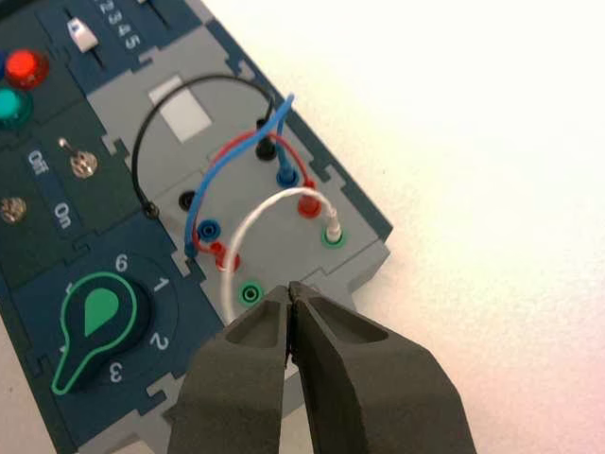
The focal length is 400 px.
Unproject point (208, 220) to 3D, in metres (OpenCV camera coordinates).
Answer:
(-0.057, -0.004, 0.240)

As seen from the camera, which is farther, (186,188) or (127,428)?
(186,188)

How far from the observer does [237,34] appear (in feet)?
1.191

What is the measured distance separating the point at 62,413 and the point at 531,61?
0.416m

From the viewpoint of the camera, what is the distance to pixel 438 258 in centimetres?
29.5

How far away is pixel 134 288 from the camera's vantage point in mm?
215

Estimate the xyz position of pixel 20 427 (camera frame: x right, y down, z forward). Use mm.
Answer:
(-199, 143, 266)

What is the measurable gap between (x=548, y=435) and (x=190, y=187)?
0.269m

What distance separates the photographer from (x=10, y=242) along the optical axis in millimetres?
242

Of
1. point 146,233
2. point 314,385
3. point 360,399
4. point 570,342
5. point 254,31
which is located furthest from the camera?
point 254,31

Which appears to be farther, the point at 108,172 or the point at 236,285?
the point at 108,172

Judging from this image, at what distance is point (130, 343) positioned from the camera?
0.214 m

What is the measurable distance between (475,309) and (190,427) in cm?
25.5

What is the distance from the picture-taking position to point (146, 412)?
0.210 m

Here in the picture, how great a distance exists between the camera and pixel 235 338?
90 mm

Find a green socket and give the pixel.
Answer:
(249,293)

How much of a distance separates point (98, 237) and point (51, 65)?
148 millimetres

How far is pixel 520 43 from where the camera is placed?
345 millimetres

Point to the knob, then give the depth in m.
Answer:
(94,325), 0.205 m
